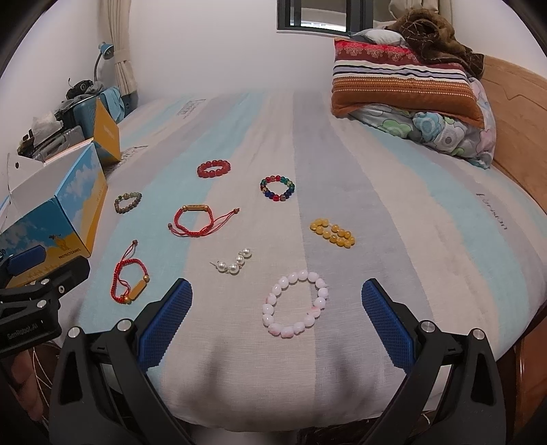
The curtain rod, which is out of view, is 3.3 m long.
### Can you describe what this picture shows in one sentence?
Several bracelets and other small pieces of jewellery are spread out on a striped bed cover, with folded bedding at the far end and black gripper parts at the near edge.

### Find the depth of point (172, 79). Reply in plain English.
It's roughly 97.2 centimeters from the lens.

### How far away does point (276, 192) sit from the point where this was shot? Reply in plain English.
Somewhere near 34.4 centimeters.

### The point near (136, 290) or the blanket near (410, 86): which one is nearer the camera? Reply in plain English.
the point near (136, 290)

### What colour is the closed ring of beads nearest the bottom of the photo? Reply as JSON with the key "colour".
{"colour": "pale pink"}

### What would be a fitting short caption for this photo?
Bracelets laid out on a bed

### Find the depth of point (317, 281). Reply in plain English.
The depth is 21.8 centimeters.

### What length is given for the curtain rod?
3.3 m

